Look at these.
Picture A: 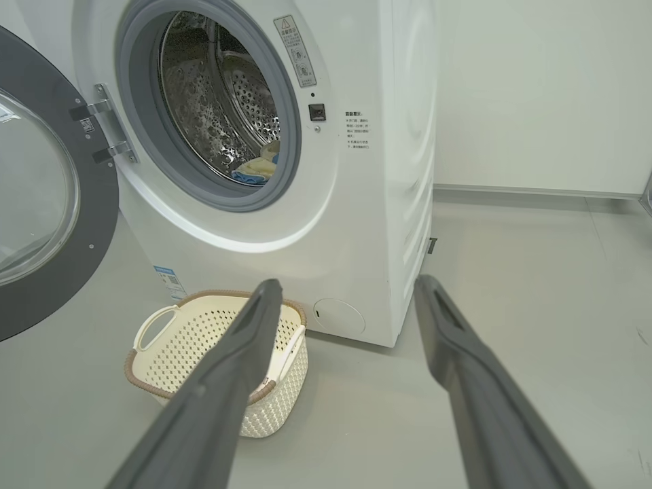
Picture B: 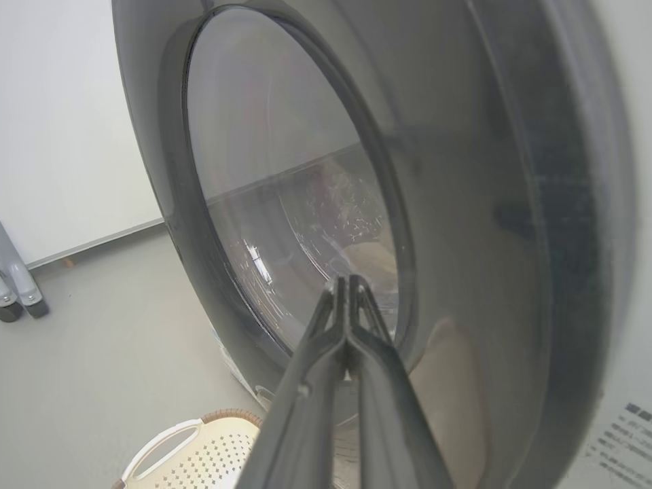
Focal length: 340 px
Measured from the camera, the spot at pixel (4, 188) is 92.1 cm away.
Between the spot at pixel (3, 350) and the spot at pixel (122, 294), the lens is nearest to the spot at pixel (3, 350).
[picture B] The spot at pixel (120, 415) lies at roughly 63.7 cm from the camera.
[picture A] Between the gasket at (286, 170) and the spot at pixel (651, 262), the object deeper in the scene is the spot at pixel (651, 262).
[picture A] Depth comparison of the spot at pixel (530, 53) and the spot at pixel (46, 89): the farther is the spot at pixel (530, 53).
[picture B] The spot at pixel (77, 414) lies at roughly 63.7 cm from the camera.
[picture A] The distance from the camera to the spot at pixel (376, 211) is 47.5 cm.
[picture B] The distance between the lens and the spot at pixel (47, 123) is 92.6 cm.
